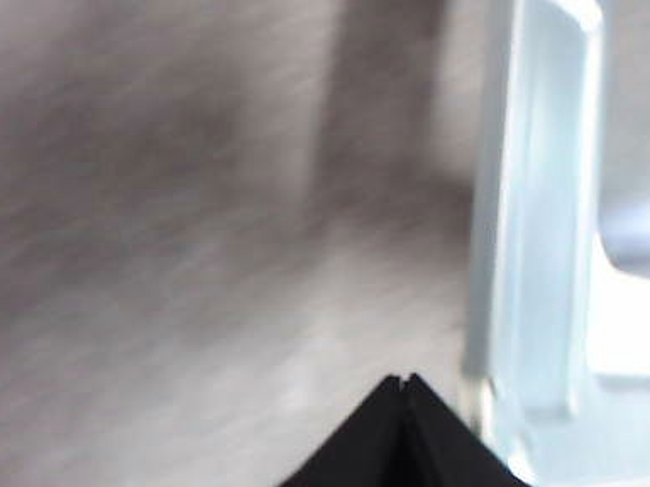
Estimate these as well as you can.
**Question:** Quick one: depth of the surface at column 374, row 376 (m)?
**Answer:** 0.184

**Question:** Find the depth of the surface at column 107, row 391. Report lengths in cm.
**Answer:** 14.1

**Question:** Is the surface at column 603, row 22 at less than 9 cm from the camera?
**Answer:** No

